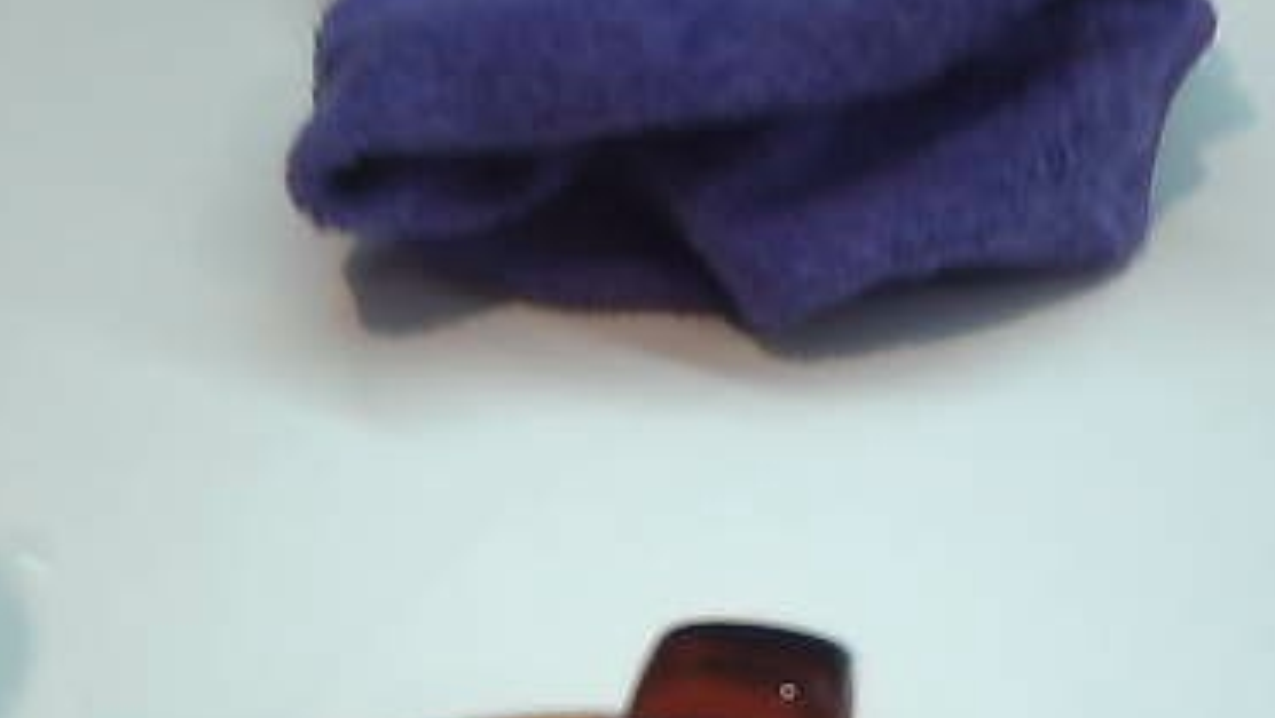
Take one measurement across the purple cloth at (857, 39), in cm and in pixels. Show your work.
Real span ≈ 12.7 cm
Edge pixels: (317, 39), (1207, 39)
Span in the image = 1207 - 317 = 890 px
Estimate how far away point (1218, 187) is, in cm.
25.6
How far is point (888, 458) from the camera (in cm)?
21.3
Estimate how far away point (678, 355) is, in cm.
22.5
